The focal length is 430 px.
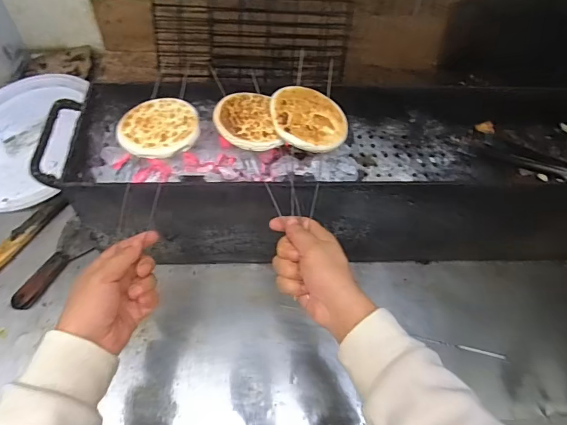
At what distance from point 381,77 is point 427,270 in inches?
18.68

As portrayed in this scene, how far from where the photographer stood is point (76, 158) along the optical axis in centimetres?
56.7

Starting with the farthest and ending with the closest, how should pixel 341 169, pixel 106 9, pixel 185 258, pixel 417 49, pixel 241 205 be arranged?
1. pixel 417 49
2. pixel 106 9
3. pixel 185 258
4. pixel 341 169
5. pixel 241 205

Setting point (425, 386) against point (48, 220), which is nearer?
point (425, 386)

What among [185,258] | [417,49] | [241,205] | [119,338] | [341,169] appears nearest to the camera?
[119,338]

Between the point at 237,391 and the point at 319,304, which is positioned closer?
the point at 319,304

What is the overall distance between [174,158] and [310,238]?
0.27 m

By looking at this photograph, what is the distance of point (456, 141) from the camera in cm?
72.2

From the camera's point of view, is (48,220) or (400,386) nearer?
(400,386)

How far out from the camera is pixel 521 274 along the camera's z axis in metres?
0.79

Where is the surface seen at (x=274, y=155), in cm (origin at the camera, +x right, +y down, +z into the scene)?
(-1.5, -9.2, 67.0)

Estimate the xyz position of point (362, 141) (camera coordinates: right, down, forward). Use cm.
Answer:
(13.5, -12.2, 71.7)

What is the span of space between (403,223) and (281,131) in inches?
9.64

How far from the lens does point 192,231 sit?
0.66 meters

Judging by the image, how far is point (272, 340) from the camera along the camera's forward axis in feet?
2.33

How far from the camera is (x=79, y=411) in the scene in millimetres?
401

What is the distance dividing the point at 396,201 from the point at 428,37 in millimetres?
537

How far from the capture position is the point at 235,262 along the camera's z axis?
0.74 meters

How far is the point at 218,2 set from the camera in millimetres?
805

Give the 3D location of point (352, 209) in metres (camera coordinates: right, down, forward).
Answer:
(0.100, -0.006, 0.614)

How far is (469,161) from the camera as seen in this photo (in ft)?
2.29

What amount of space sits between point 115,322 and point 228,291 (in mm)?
306

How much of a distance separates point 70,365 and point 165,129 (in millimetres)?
302
